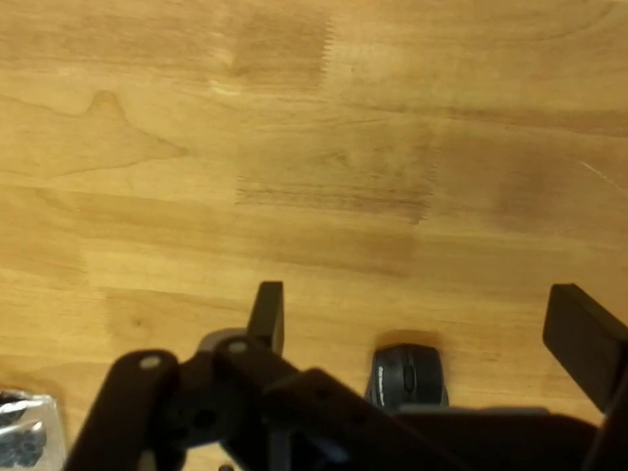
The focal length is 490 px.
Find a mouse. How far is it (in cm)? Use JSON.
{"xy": [407, 367], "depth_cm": 38.6}
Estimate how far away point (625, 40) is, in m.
0.30
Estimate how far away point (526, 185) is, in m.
0.34
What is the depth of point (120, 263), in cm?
37.3
